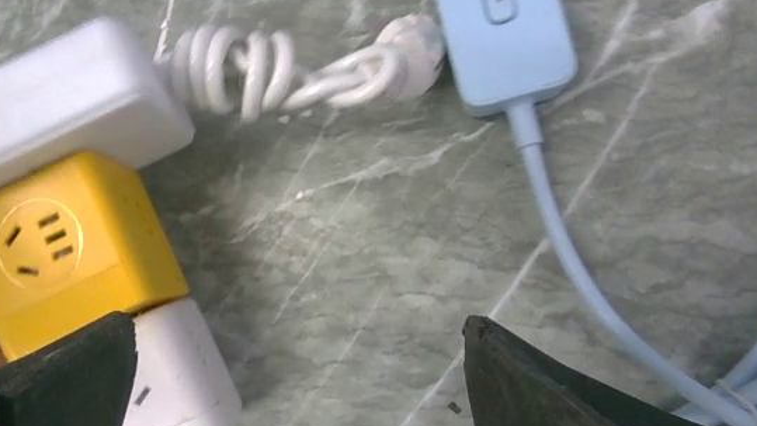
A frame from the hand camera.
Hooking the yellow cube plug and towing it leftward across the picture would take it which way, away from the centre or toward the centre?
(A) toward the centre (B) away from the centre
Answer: B
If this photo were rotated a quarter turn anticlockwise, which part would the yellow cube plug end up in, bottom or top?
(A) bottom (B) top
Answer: A
